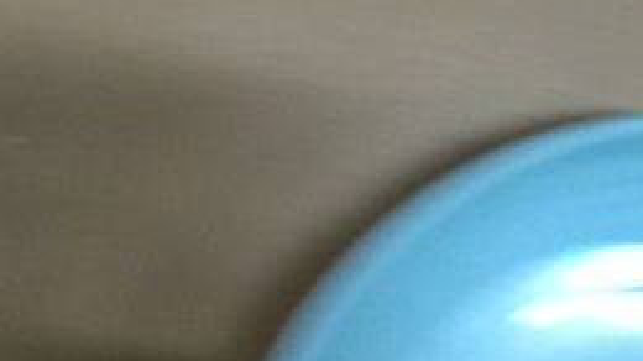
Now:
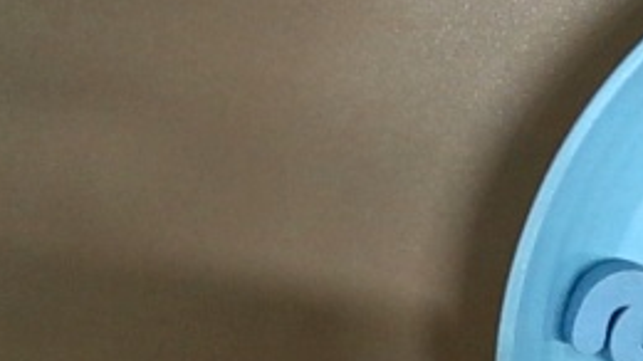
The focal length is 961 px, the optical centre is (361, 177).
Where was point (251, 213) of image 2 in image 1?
out of view
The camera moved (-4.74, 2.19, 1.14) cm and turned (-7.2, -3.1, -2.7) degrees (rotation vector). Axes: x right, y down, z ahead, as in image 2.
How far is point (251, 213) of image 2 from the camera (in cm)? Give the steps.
Same point in image 1: out of view, so can't triangulate
Depth by eye ~ 21.3 cm
